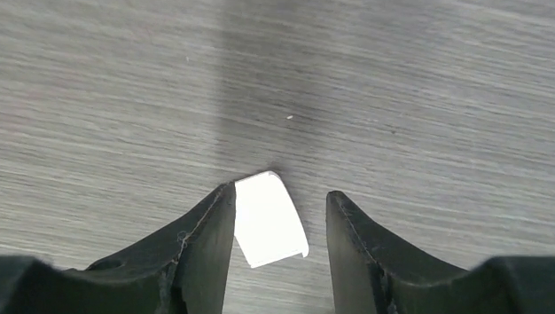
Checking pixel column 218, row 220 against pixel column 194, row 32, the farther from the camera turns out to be pixel column 194, row 32.
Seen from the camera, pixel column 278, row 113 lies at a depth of 18.3 centimetres.
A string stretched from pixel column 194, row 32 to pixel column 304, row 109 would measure 6.1 centimetres.
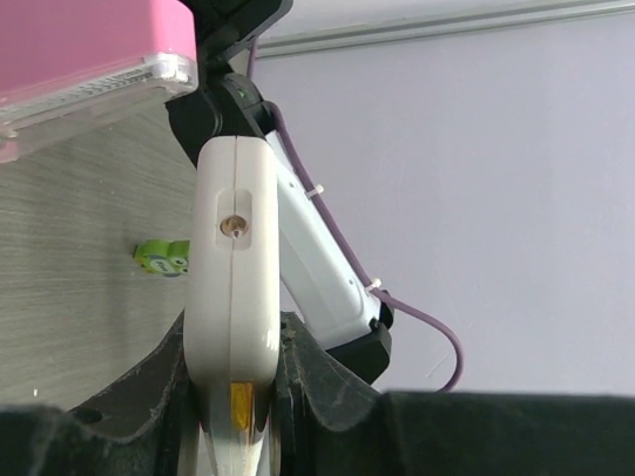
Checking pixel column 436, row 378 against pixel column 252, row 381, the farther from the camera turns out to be pixel column 436, row 378.
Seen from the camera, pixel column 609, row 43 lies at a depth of 85.4 centimetres.
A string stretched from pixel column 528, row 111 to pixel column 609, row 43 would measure 15.0 centimetres.
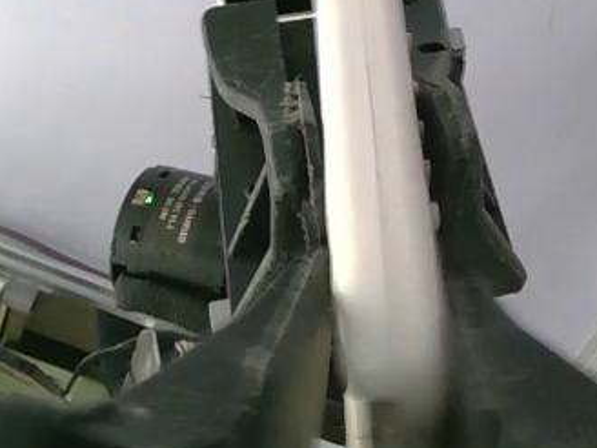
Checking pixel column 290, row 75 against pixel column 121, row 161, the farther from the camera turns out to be pixel column 121, row 161.
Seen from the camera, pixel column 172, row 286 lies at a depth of 30.5 centimetres.
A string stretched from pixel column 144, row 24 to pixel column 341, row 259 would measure 58.3 centimetres.
